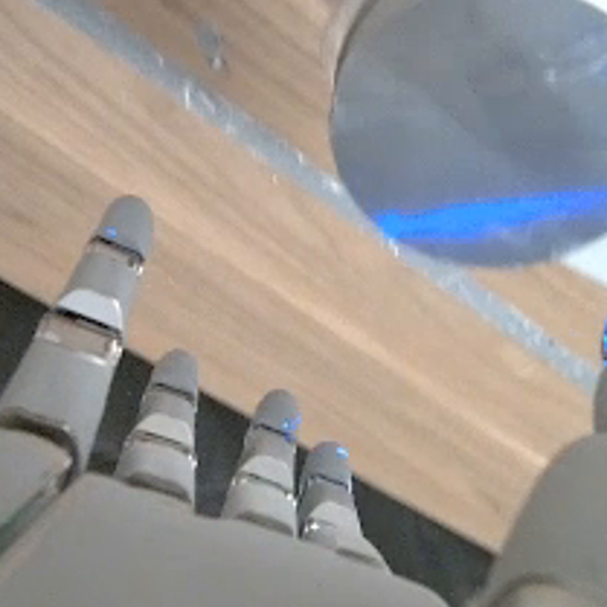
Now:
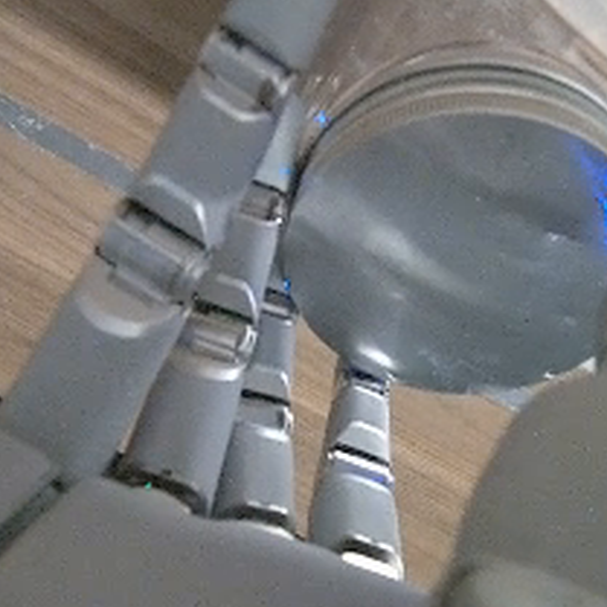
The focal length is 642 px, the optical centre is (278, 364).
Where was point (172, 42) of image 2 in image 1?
out of view
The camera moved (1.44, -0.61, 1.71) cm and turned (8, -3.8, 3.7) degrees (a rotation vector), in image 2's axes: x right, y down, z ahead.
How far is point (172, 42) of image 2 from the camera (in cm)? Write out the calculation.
Same point in image 1: out of view, so can't triangulate
Depth by eye: about 21.6 cm
